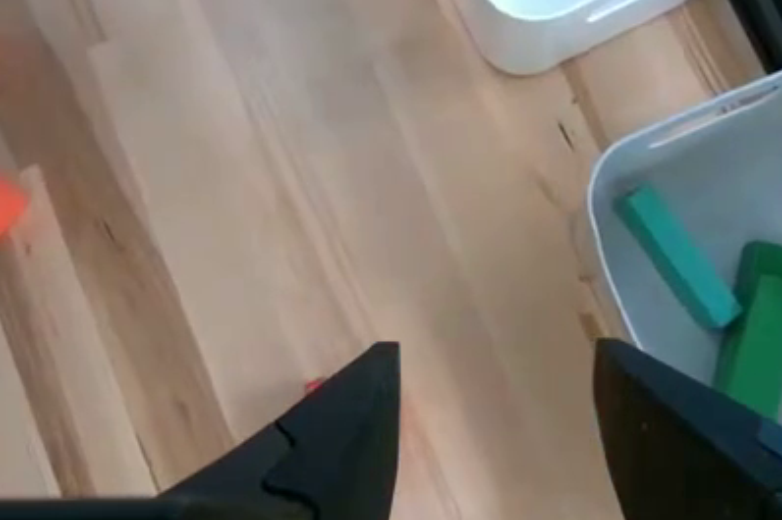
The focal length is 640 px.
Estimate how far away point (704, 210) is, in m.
0.317
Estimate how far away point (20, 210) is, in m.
0.321
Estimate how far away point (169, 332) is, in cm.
31.6
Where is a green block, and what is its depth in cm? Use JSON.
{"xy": [688, 271], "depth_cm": 29.0}
